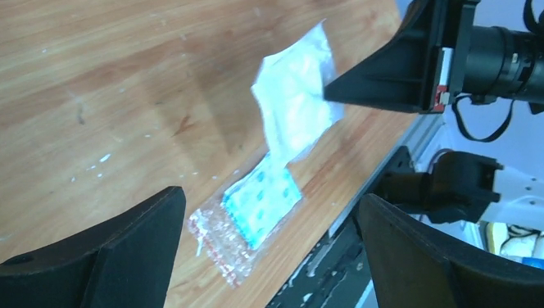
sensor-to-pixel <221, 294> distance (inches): 12.8
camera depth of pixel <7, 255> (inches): 8.5
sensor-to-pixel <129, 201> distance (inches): 10.7
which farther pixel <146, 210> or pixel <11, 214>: pixel <11, 214>
